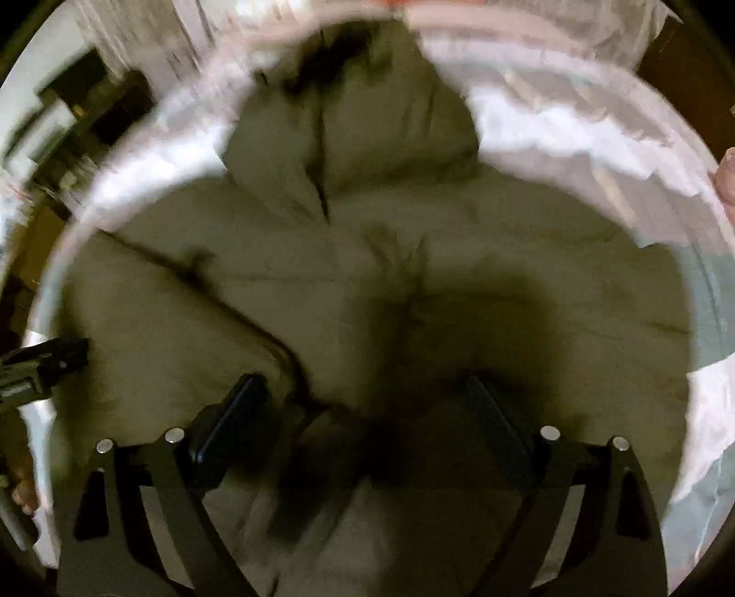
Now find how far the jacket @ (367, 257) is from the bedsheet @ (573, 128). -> about 40 cm
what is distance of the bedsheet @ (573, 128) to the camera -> about 28 cm
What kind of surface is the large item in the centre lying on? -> It is lying on a soft, patterned cloth in white, grey and pale tones, which looks like bedding.
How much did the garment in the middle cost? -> The photo doesn't show a price, so I can't tell what it cost.
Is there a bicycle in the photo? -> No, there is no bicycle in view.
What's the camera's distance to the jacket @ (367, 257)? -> about 20 cm
